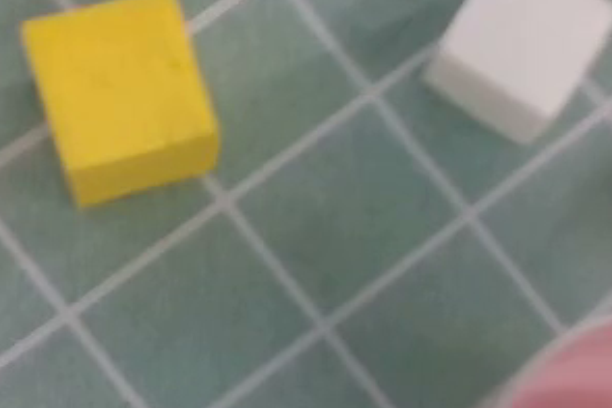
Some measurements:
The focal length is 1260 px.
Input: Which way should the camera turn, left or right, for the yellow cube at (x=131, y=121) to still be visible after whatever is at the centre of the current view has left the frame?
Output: left
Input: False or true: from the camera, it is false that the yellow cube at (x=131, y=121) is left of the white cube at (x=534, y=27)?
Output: false
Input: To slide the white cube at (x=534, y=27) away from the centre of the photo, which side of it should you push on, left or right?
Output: left
